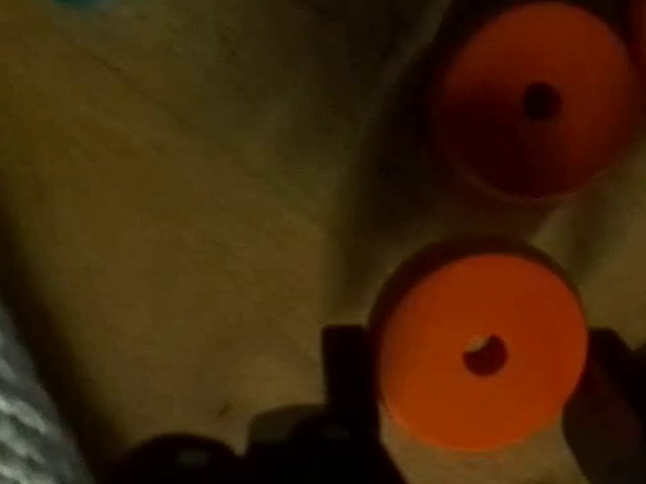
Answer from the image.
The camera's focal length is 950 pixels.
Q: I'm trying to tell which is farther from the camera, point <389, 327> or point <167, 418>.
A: point <167, 418>
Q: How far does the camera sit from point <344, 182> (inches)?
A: 6.9
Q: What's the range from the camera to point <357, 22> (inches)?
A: 6.6
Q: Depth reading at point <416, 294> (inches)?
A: 6.0
